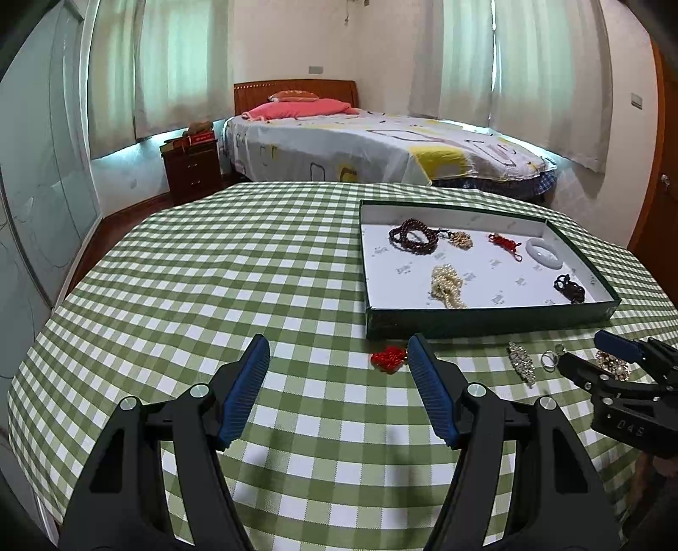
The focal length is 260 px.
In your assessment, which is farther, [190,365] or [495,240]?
[495,240]

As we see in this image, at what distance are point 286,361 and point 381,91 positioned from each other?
2784 millimetres

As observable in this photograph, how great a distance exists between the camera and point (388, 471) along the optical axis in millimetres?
120

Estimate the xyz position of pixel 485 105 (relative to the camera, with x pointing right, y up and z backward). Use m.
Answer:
(1.045, 1.203, -1.359)

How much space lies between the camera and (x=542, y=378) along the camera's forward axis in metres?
0.157

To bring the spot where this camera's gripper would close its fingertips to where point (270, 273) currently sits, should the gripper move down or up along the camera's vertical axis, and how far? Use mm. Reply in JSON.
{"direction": "up", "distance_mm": 35}

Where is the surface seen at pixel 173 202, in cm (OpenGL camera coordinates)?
(-131.6, 57.1, -172.7)

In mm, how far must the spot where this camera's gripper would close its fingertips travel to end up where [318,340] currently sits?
77

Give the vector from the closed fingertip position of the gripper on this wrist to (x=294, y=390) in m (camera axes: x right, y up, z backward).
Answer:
(-0.031, -0.046, -0.036)

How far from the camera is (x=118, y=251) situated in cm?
31.9

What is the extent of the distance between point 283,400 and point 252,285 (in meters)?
0.132

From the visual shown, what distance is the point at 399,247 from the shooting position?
311 mm

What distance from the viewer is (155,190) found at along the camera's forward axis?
1.838 m

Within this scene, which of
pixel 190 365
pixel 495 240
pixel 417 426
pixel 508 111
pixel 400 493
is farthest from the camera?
pixel 508 111

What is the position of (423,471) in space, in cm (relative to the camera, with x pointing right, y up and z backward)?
(5.0, -11.8, -11.7)

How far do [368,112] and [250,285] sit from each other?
257.0cm

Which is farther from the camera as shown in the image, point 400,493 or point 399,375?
point 399,375

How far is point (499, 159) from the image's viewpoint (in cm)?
85.7

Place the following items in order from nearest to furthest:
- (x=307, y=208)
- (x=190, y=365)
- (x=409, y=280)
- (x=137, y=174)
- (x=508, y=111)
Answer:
(x=190, y=365)
(x=409, y=280)
(x=307, y=208)
(x=508, y=111)
(x=137, y=174)

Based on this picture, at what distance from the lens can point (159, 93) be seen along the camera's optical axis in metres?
1.347

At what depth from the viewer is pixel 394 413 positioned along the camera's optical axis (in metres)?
0.153

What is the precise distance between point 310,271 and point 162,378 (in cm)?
18.0

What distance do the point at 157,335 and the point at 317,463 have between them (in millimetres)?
180

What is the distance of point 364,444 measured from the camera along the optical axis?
0.135 metres

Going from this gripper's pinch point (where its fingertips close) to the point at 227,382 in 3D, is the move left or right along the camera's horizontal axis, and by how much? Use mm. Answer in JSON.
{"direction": "left", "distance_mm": 38}

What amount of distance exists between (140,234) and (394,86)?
8.343 ft

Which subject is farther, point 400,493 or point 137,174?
point 137,174
